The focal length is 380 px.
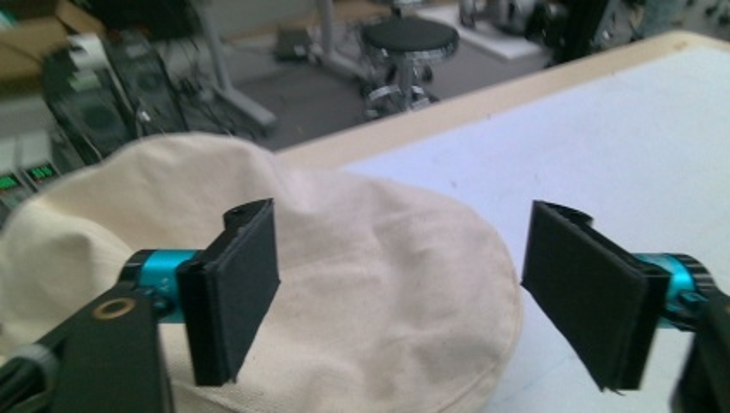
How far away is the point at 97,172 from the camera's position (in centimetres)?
19.8

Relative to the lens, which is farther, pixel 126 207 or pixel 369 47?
pixel 369 47

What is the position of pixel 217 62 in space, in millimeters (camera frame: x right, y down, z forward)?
(-642, -626, 1618)

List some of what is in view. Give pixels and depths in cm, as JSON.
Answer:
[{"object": "hat", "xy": [388, 258], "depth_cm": 20.2}]

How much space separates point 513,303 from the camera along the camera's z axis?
190mm

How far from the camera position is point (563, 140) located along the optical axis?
35.0 cm

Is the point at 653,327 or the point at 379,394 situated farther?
the point at 379,394

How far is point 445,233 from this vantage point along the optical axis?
20.2 cm

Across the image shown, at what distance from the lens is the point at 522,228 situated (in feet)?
0.880

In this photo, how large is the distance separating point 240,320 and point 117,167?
166 millimetres

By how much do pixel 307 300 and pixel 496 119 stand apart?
28.6 cm

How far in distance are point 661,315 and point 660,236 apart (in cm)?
24.5

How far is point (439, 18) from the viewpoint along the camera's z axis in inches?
102.29

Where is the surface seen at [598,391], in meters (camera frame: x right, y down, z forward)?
(0.117, 0.093, 0.186)

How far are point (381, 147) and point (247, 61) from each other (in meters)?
2.133

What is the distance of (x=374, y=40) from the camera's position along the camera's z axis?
1174 mm

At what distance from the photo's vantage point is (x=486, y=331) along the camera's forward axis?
0.169m

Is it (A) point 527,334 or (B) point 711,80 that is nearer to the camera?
(A) point 527,334
